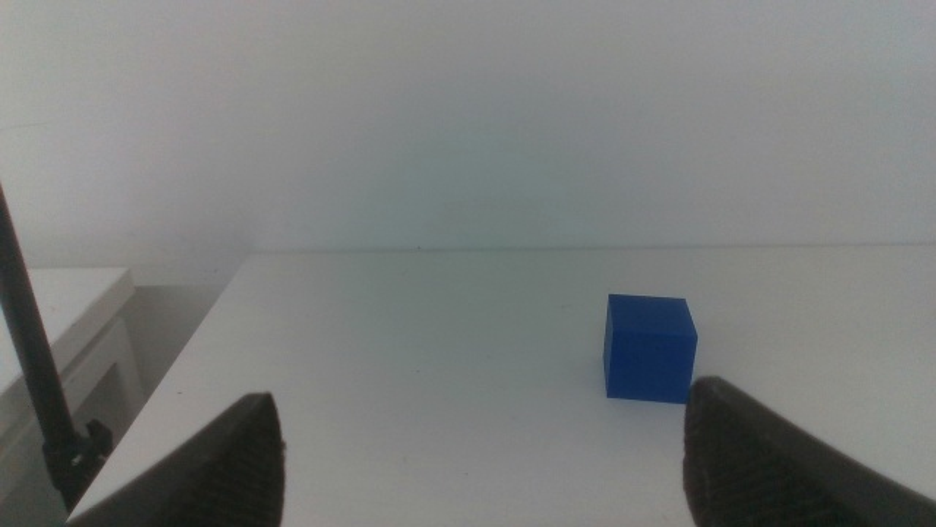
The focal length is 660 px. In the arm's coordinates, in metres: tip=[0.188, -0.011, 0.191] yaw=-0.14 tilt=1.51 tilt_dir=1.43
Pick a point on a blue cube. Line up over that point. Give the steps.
Blue cube: at (650, 347)
Where the gripper would land: below the image
Gap right in the image: about 0.109 m
Gap up in the image: about 0.257 m
Image right, in the arm's axes = (cos(yaw), sin(yaw)) = (cos(-0.14), sin(-0.14)) = (0.990, -0.140)
Image up, in the arm's axes = (-sin(yaw), cos(yaw)) = (0.140, 0.990)
Move = gap right * image right + gap up * image up = 0.109 * (0.990, -0.140) + 0.257 * (0.140, 0.990) = (0.144, 0.239) m
Target = tip + move = (0.188, -0.011) + (0.144, 0.239) = (0.332, 0.228) m
Distance to move = sqrt(0.144^2 + 0.239^2) = 0.279 m
Lined up to begin with (within 0.02 m)? 0.279 >= 0.02, so no
